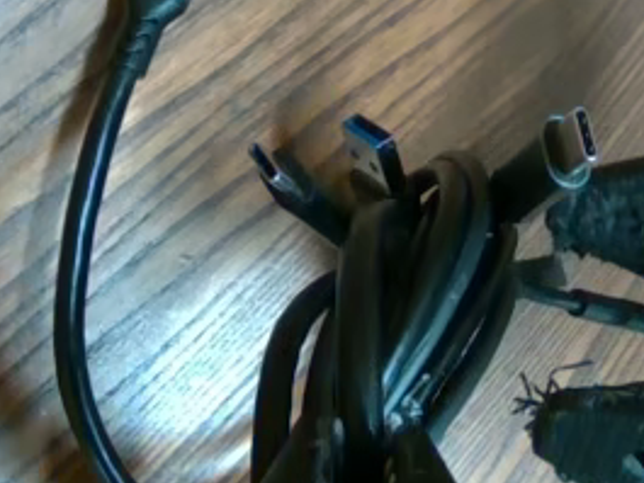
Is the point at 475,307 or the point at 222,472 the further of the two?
the point at 222,472

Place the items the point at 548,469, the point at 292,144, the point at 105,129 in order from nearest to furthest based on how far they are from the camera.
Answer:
the point at 105,129 → the point at 292,144 → the point at 548,469

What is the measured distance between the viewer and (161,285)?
163mm

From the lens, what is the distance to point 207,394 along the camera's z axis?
0.18 metres

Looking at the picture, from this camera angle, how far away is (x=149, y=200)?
157 millimetres

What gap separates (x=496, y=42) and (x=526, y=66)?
14 mm

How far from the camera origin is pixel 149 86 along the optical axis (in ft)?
0.49

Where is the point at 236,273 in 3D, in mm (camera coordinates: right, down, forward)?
(-18, 6, 173)

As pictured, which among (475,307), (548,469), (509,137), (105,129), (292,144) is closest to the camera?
(475,307)

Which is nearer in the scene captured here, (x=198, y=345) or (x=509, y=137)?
(x=198, y=345)

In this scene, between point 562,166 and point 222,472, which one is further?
point 222,472

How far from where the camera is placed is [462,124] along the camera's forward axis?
0.20 meters

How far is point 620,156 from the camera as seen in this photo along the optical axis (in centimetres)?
24.6

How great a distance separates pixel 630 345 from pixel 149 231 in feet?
0.63

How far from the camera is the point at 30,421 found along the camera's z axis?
156mm

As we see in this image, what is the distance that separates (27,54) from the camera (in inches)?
5.34

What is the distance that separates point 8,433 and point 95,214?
0.04 metres

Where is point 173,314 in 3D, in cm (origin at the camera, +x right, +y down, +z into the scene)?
(-3.0, 1.5, 16.7)

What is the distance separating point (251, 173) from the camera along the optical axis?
0.17 m

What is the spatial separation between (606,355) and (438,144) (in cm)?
11.9

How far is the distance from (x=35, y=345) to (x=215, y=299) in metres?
0.04

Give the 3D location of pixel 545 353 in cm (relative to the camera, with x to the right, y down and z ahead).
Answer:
(7.1, 3.5, 24.9)

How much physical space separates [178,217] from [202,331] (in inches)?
1.05
